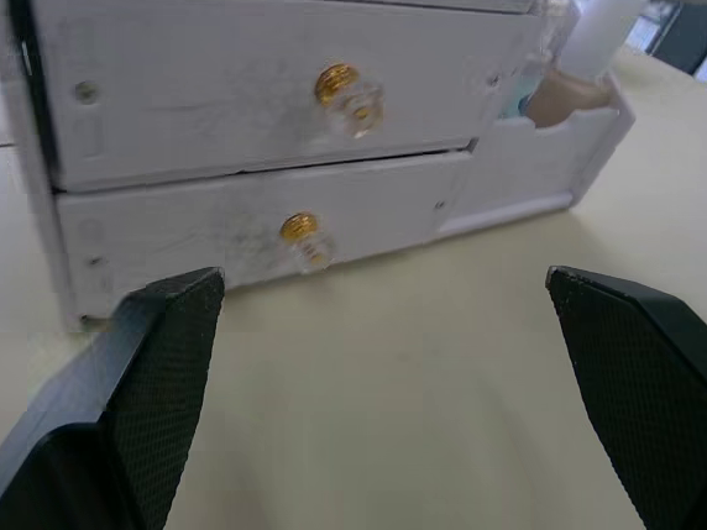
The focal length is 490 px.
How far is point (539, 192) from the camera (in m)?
0.27
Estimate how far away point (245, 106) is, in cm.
13.5
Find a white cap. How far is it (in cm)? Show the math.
Location: (617, 4)
Opposite edges: (580, 18), (623, 42)
Apparent size = √((623 - 580)² + (42 - 18)²) = 49 px
Physical size ≈ 2.4 cm
Depth = focal length · physical size / apparent size = 490 · 2.4 / 49 = 24.0 cm
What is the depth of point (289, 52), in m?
0.13
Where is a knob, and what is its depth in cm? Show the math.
Location: (350, 100)
Opposite edges: (335, 66), (368, 131)
Apparent size = √((368 - 335)² + (131 - 66)²) = 73 px
Physical size ≈ 2.2 cm
Depth = focal length · physical size / apparent size = 490 · 2.2 / 73 = 14.8 cm
